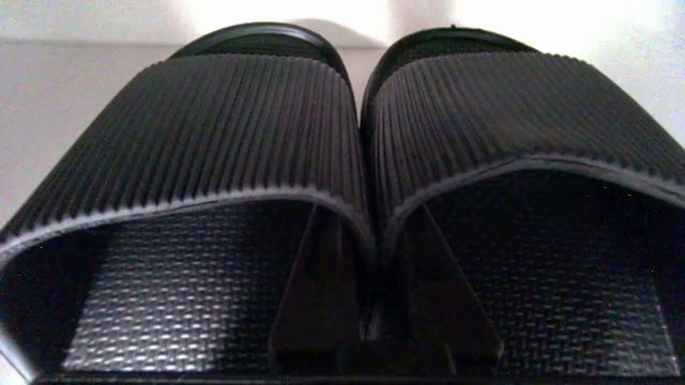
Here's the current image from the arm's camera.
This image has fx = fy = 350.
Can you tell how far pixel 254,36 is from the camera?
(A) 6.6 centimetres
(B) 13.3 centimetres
(B)
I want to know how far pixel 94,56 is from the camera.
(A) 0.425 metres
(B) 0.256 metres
(B)
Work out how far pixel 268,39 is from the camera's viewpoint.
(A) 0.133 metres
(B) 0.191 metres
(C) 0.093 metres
(A)
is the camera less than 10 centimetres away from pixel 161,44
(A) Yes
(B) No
(B)
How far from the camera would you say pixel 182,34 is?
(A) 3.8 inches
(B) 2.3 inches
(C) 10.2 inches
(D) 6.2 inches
(C)
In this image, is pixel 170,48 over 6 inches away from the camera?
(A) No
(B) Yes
(B)
